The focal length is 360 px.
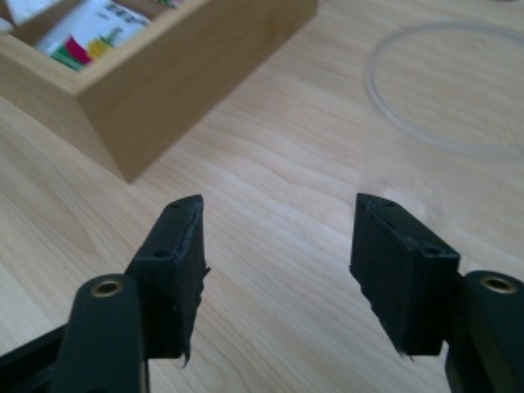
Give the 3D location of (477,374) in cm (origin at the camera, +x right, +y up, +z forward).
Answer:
(3.7, -3.1, 6.3)

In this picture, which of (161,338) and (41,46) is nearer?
(161,338)

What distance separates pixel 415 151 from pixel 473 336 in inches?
7.32

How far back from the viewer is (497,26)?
29.6 cm

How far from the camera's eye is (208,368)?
16.5 cm

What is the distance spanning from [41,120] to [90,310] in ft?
0.781

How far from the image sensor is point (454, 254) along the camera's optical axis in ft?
0.230

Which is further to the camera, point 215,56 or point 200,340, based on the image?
point 215,56

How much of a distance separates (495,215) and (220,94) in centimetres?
19.0

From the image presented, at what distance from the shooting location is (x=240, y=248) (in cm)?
19.8

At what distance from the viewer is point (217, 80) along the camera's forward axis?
0.810 feet

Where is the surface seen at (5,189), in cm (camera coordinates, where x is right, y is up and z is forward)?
(-17.0, 0.5, 22.8)

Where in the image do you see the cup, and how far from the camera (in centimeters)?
[411, 164], 22.3 centimeters

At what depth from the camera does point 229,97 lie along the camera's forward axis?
26.5 centimetres

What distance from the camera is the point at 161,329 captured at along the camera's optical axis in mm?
72

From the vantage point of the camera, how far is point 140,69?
0.616 feet

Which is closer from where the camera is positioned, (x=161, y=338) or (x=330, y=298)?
(x=161, y=338)

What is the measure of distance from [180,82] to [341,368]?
181 mm
